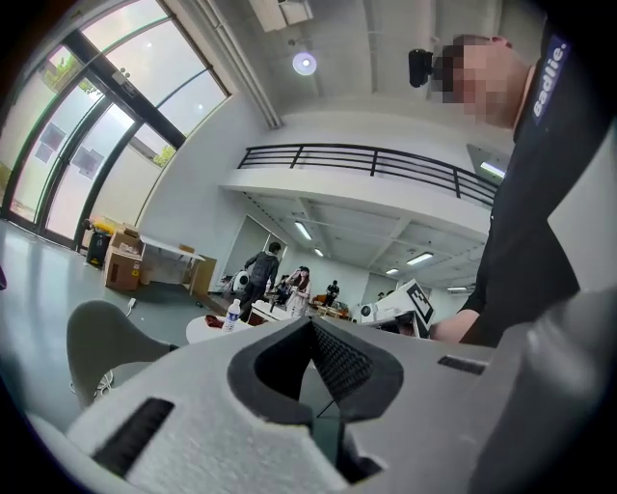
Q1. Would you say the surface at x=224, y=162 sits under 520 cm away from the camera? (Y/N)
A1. Y.

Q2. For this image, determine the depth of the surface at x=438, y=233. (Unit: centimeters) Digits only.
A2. 228.6

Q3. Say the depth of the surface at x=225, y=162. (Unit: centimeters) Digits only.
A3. 277.2

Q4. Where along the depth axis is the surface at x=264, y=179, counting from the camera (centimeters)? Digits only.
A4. 245.4

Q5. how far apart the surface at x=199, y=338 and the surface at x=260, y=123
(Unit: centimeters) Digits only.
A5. 472.2

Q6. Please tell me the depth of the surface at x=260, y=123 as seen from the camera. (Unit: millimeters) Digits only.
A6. 3180

